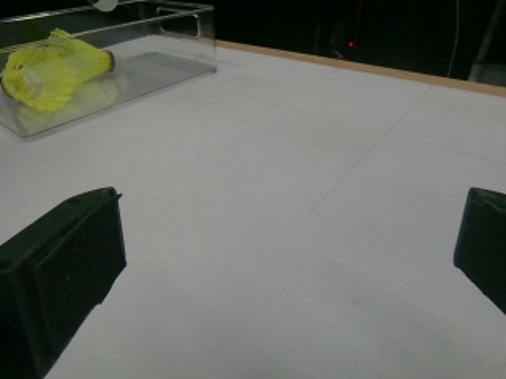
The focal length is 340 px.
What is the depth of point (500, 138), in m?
0.297
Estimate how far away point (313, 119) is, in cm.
33.3
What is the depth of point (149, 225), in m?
0.215
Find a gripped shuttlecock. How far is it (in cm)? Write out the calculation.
Position in the image: (48, 67)
Edges: (13, 97), (85, 43)
Span in the image = √((85 - 13)² + (97 - 43)²) = 90 px
True span ≈ 7.8 cm
Distance = focal length · true span / span in the image = 340 · 7.8 / 90 = 29.5 cm
